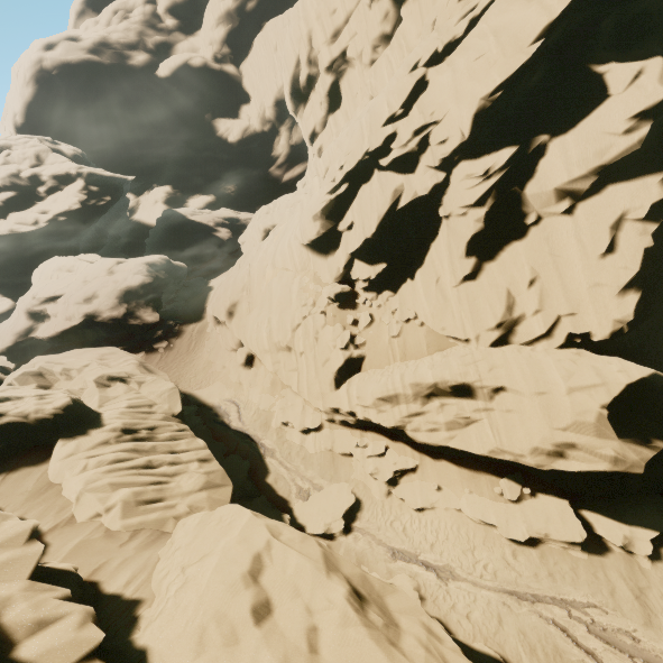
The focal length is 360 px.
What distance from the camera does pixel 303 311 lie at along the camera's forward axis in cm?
2081

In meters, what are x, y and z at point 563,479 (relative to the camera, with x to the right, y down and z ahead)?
(8.38, 5.34, 13.27)

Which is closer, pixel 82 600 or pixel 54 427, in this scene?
pixel 82 600

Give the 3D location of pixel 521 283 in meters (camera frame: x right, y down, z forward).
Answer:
(7.48, -1.92, 14.33)

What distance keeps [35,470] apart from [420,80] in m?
22.3

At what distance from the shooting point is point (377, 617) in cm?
859

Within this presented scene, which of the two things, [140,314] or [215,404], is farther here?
[140,314]

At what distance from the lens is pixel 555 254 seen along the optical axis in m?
13.5

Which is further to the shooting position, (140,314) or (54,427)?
(140,314)

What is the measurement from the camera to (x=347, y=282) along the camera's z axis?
2130 cm

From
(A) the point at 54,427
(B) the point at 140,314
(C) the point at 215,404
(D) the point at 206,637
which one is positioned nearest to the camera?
(D) the point at 206,637

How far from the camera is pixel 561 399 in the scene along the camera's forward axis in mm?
12395

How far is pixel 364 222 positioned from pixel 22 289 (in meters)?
55.2

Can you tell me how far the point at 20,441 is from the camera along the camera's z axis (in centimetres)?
1327

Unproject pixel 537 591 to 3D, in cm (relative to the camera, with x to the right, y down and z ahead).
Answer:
(644, 813, 1153)

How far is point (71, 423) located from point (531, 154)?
20.7m

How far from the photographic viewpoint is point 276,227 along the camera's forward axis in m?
33.3

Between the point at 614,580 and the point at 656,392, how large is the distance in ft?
20.3

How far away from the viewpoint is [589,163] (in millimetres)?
11853

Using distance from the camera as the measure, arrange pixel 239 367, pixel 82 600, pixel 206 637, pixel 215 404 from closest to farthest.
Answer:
1. pixel 206 637
2. pixel 82 600
3. pixel 215 404
4. pixel 239 367

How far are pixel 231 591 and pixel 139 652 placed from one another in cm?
194

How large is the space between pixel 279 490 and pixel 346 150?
17635 millimetres

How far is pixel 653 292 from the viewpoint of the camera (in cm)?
1212
